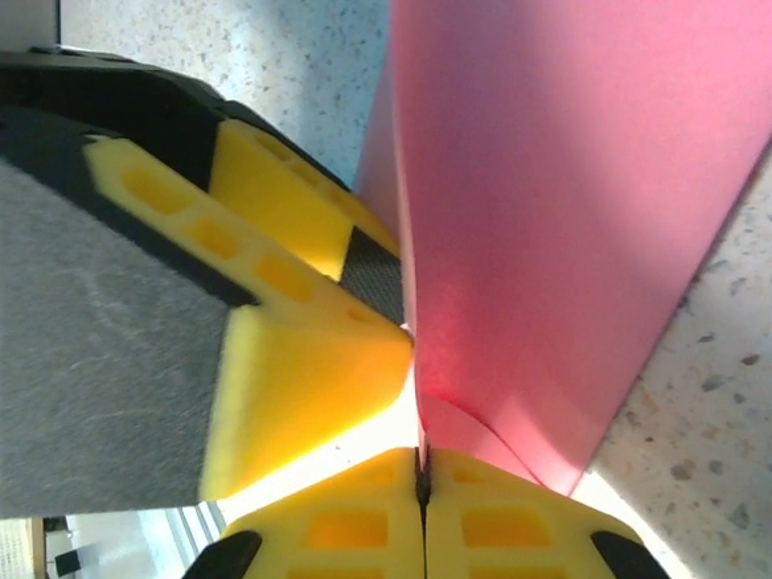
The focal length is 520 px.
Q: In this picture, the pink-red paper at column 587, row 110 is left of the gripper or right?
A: right
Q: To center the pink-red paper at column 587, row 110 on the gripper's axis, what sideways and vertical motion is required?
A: 2.9 cm right, 5.9 cm up
